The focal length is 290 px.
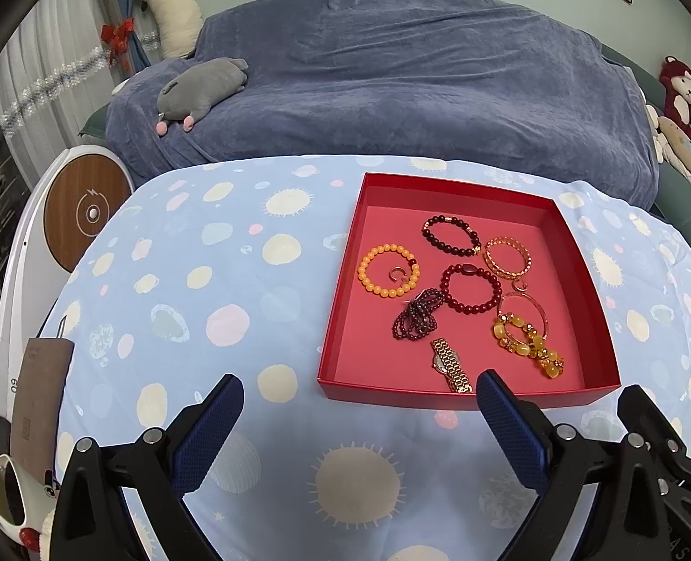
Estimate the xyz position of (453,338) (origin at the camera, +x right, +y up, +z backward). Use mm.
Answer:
(94, -50, -234)

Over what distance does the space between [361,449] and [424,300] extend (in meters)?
0.14

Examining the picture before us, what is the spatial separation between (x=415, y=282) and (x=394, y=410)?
0.12 meters

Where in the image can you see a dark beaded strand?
(416,316)

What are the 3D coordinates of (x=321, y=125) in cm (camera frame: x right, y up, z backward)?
(-7.5, 46.3, -76.9)

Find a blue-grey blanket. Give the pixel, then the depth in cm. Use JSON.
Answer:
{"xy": [381, 80], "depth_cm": 89.6}

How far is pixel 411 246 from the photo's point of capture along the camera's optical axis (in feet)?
1.00

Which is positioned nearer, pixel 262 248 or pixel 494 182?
pixel 262 248

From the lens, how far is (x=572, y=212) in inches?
13.33

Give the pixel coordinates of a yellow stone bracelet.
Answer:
(528, 339)

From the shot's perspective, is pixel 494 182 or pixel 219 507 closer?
pixel 219 507

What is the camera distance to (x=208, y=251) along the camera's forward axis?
329 mm

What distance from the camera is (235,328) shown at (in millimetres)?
258

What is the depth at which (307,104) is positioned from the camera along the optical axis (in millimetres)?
787

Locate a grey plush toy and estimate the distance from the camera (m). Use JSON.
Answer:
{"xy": [201, 87], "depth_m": 0.796}

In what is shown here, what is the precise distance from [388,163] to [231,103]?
2.706 ft

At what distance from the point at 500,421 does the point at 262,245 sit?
301 mm

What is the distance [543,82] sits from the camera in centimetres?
75.7

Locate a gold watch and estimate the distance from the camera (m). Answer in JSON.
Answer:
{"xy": [451, 365], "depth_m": 0.215}

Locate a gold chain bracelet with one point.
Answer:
(508, 258)

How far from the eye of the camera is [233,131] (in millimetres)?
804

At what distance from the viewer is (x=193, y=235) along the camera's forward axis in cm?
35.2
